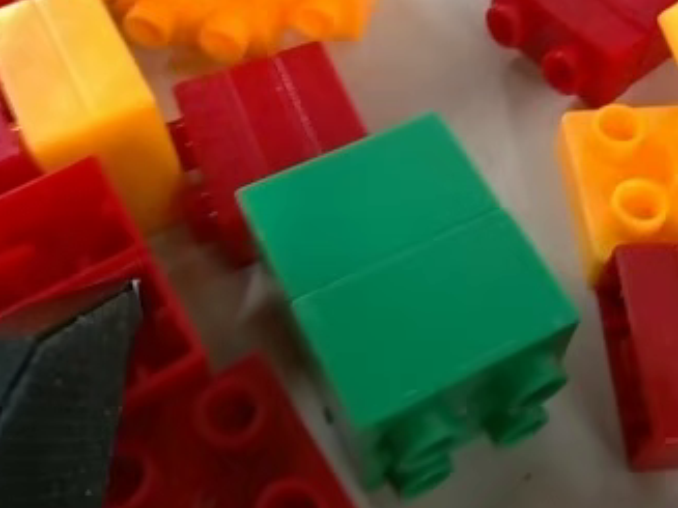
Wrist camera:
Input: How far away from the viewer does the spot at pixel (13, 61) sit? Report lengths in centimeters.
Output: 12.5 centimeters.
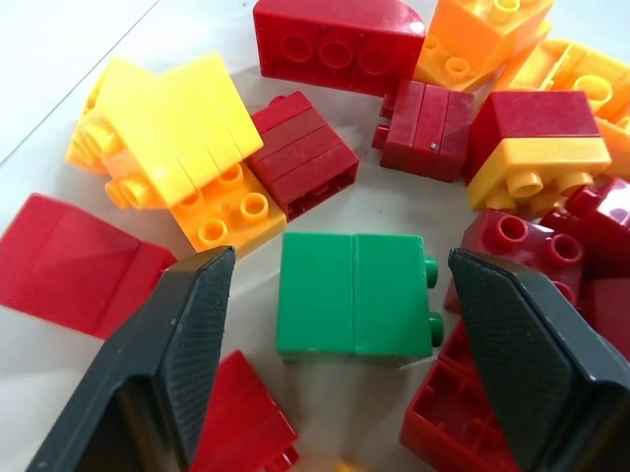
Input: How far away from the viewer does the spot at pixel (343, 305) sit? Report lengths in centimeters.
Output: 9.8 centimeters.
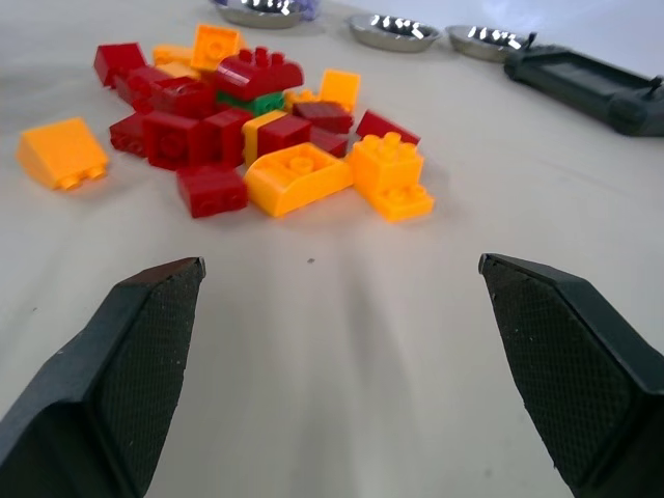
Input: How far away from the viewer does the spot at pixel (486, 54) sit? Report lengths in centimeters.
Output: 57.6 centimeters.
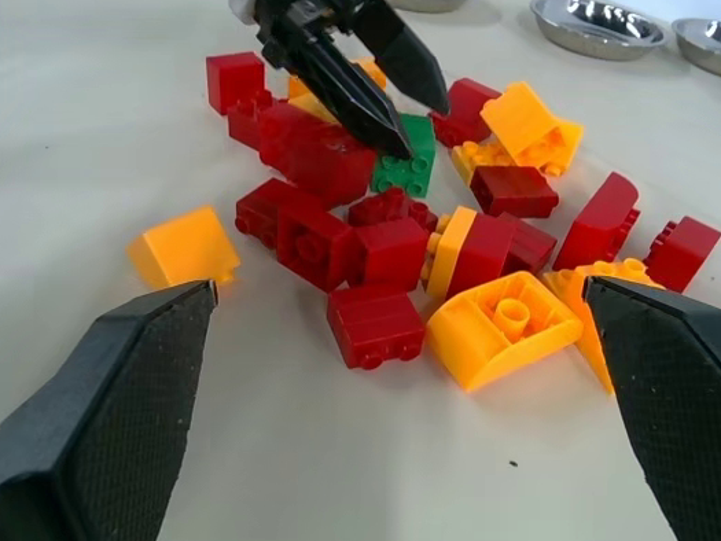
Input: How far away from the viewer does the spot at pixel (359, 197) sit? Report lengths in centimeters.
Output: 28.2 centimeters.
